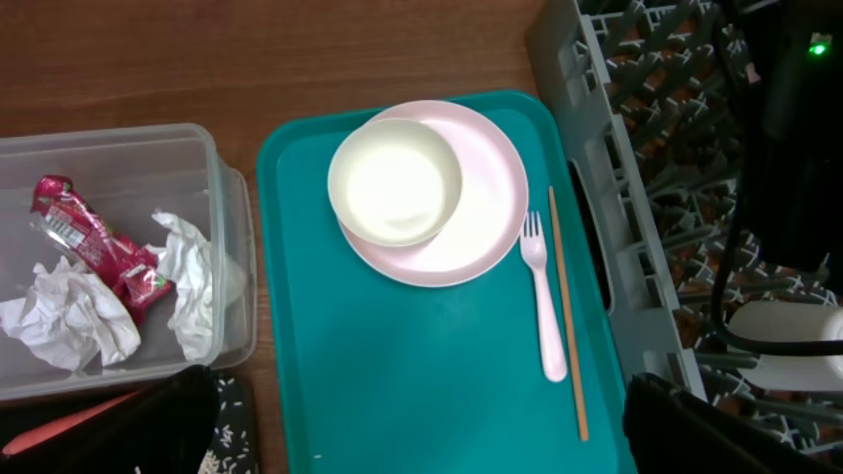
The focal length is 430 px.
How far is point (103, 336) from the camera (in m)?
0.35
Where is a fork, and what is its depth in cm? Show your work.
Location: (534, 249)
Edges: (527, 215), (558, 380)
Apparent size = sqrt((558 - 527)^2 + (380 - 215)^2) = 168 px
Real size ≈ 15.8 cm
Distance from the camera = focal length * real size / apparent size = 430 * 15.8 / 168 = 40.4 cm
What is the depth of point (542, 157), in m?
0.44
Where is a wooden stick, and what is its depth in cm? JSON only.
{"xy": [555, 216], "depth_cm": 42.6}
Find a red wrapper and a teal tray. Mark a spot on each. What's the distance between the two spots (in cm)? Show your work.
Red wrapper: at (124, 263), depth ≈ 36.2 cm
Teal tray: at (419, 395), depth ≈ 38.9 cm
Offset in the image plane ≈ 27.9 cm
Depth offset = 38.9 - 36.2 = 2.7 cm
Distance = sqrt(offset in the image plane^2 + depth offset^2) = sqrt(27.9^2 + 2.7^2) = 28.0 cm
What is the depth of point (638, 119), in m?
0.44
